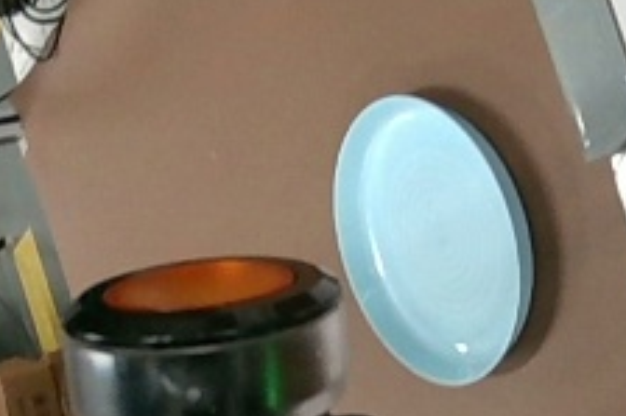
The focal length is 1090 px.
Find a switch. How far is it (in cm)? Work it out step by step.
Position in the image: (210, 333)
Edge pixels: (65, 353), (345, 353)
Span in the image = 345 − 65 = 280 px
True span ≈ 3.4 cm
Depth = focal length × true span / span in the image = 1090 × 3.4 / 280 = 13.2 cm
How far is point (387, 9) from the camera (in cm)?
69.2
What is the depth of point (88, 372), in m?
0.129
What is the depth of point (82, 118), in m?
1.197
